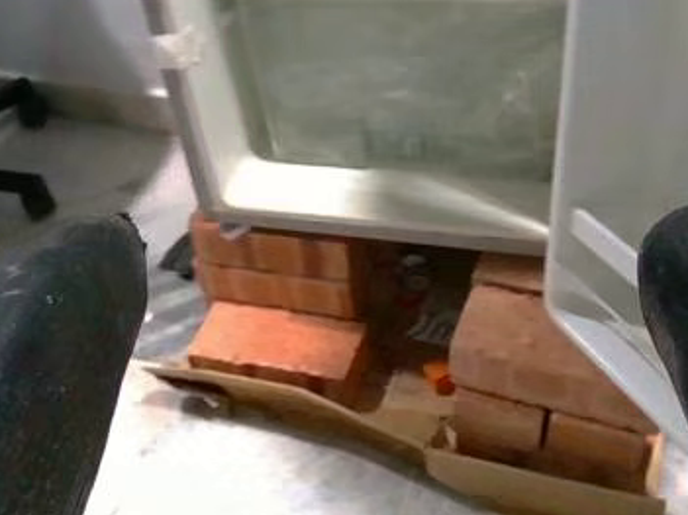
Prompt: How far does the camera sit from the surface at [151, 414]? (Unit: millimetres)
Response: 1009

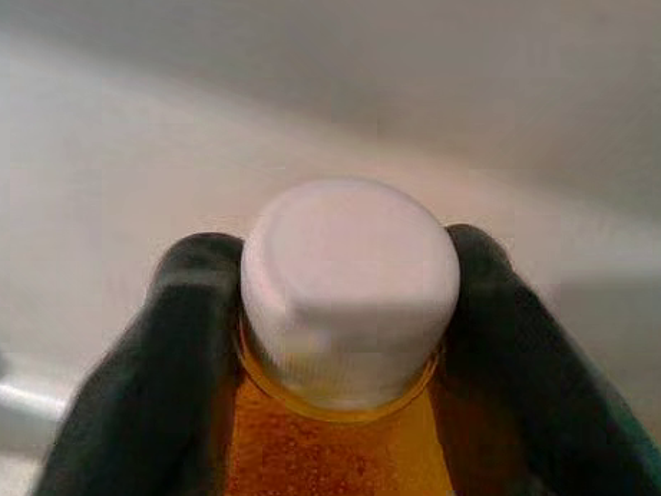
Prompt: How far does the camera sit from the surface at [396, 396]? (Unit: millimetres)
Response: 81

